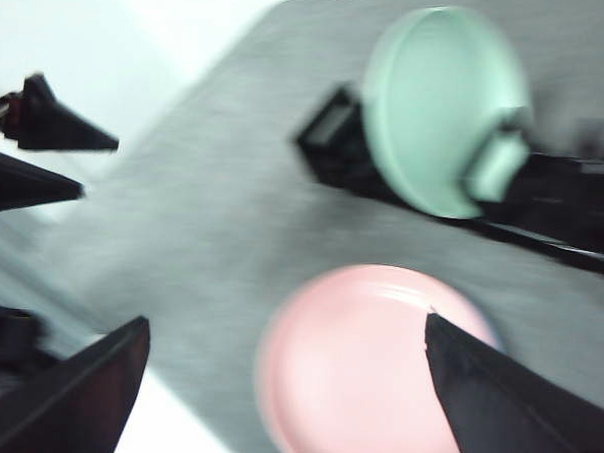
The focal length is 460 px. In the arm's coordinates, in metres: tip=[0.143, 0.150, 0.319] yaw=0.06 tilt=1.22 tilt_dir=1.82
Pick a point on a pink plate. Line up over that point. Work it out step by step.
Pink plate: pixel (360, 368)
Where the gripper would land: below the picture
Gap right in the picture ≈ -0.068 m
Gap up in the picture ≈ 0.141 m
Picture right, in the arm's axes = (cos(yaw), sin(yaw)) = (cos(0.06), sin(0.06)) = (0.998, 0.060)
Picture up, in the arm's axes = (-sin(yaw), cos(yaw)) = (-0.060, 0.998)
Move = gap right × picture right + gap up × picture up = -0.068 × (0.998, 0.060) + 0.141 × (-0.060, 0.998) = (-0.076, 0.137) m
New position = tip + move = (0.143, 0.150) + (-0.076, 0.137) = (0.067, 0.287) m
Length of the move = √((-0.076)² + 0.137²) = 0.157 m
Lined up already (within 0.02 m)? 0.157 ≥ 0.02, so no
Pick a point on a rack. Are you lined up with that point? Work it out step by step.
Rack: pixel (553, 221)
Where the gripper would land: below the picture
Gap right in the picture ≈ 0.132 m
Gap up in the picture ≈ 0.229 m
Picture right, in the arm's axes = (cos(yaw), sin(yaw)) = (cos(0.06), sin(0.06)) = (0.998, 0.060)
Picture up, in the arm's axes = (-sin(yaw), cos(yaw)) = (-0.060, 0.998)
Move = gap right × picture right + gap up × picture up = 0.132 × (0.998, 0.060) + 0.229 × (-0.060, 0.998) = (0.118, 0.236) m
New position = tip + move = (0.143, 0.150) + (0.118, 0.236) = (0.261, 0.386) m
Length of the move = √(0.118² + 0.236²) = 0.264 m
Lined up (within 0.02 m)? 0.264 ≥ 0.02, so no
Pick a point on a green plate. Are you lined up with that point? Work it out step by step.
Green plate: pixel (431, 105)
Where the gripper would land: below the picture
Gap right in the picture ≈ 0.069 m
Gap up in the picture ≈ 0.337 m
Picture right, in the arm's axes = (cos(yaw), sin(yaw)) = (cos(0.06), sin(0.06)) = (0.998, 0.060)
Picture up, in the arm's axes = (-sin(yaw), cos(yaw)) = (-0.060, 0.998)
Move = gap right × picture right + gap up × picture up = 0.069 × (0.998, 0.060) + 0.337 × (-0.060, 0.998) = (0.049, 0.340) m
New position = tip + move = (0.143, 0.150) + (0.049, 0.340) = (0.192, 0.490) m
Length of the move = √(0.049² + 0.340²) = 0.344 m
Lined up (within 0.02 m)? 0.344 ≥ 0.02, so no
